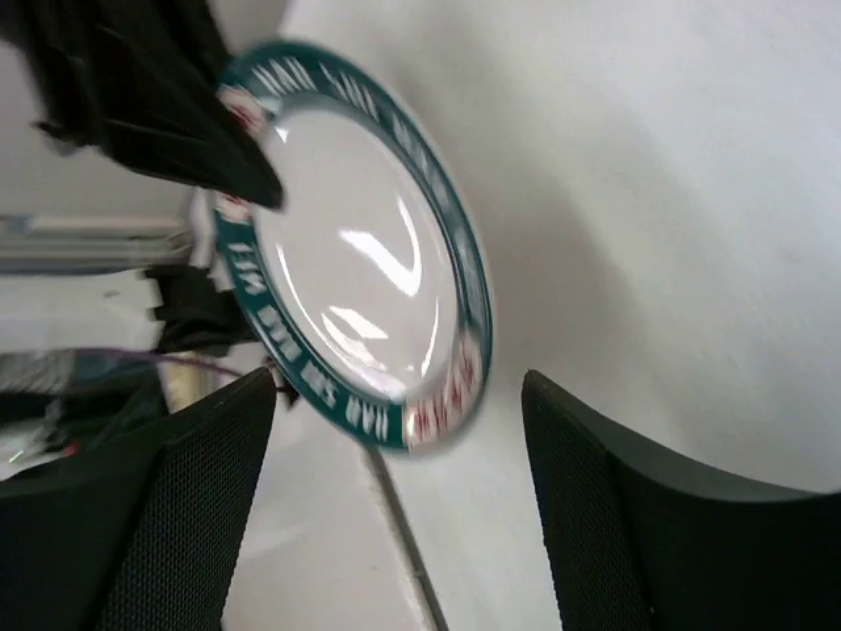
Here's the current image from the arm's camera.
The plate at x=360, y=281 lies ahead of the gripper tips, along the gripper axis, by 3 inches.
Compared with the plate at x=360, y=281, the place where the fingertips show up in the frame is lower.
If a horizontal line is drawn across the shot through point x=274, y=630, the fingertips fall above it.
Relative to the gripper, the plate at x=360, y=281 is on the left.
